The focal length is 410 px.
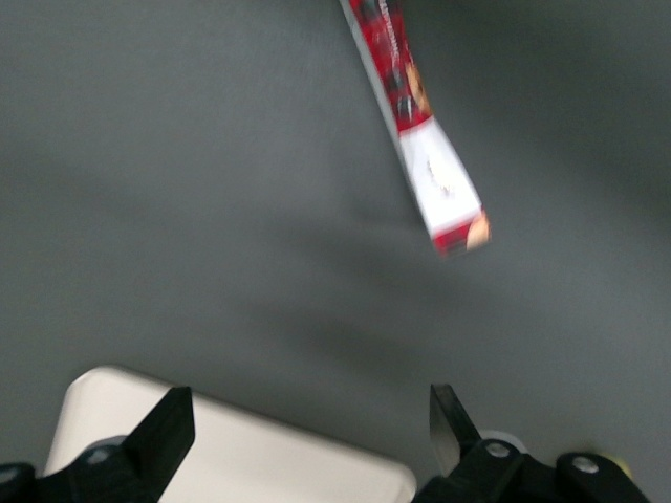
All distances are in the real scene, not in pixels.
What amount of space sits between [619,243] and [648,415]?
0.191m

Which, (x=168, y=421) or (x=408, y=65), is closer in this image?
(x=168, y=421)

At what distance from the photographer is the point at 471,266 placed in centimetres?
39.9

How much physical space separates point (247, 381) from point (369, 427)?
138 millimetres

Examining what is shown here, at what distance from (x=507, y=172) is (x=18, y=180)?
46.0 centimetres

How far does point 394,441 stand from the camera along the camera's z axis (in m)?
0.436

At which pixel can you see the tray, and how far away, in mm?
(211, 451), 431 mm

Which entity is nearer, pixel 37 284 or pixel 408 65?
pixel 408 65

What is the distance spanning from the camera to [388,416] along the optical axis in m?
0.428

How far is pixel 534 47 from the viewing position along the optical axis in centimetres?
35.5

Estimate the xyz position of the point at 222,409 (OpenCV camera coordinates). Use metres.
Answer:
(-0.119, 0.157, 0.418)

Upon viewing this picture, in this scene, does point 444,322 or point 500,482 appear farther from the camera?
point 444,322

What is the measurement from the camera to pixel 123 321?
40.8 cm

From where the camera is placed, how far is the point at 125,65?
0.365 metres

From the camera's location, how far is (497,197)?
38.9cm

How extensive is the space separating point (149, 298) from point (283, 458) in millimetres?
220

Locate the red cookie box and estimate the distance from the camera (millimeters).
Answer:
(420, 146), 311 millimeters

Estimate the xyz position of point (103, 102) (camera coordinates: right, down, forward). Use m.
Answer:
(-0.216, -0.142, 0.371)

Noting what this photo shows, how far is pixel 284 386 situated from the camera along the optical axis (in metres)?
0.420
